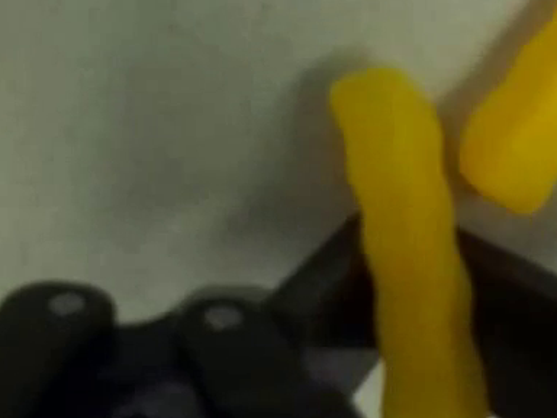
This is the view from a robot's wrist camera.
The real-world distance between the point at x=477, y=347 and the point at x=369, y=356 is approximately 17 millimetres.
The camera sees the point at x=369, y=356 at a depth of 121 millimetres.
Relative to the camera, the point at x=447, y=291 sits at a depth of 144 millimetres.
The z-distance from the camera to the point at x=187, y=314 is 124 millimetres.
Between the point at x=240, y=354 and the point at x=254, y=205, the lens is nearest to the point at x=240, y=354.
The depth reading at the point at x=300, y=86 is 163 millimetres.
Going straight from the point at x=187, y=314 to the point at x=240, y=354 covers 9 millimetres.
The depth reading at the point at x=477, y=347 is 131 millimetres.
